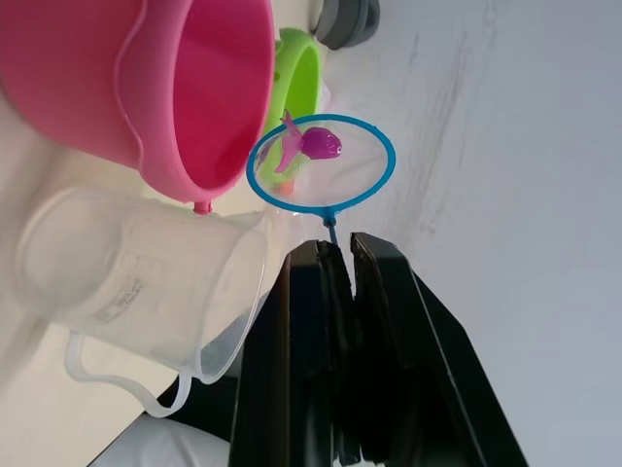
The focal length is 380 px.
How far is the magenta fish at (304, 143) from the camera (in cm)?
19.3
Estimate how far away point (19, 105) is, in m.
0.171
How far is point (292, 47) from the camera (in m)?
0.281
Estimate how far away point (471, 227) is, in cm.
68.2
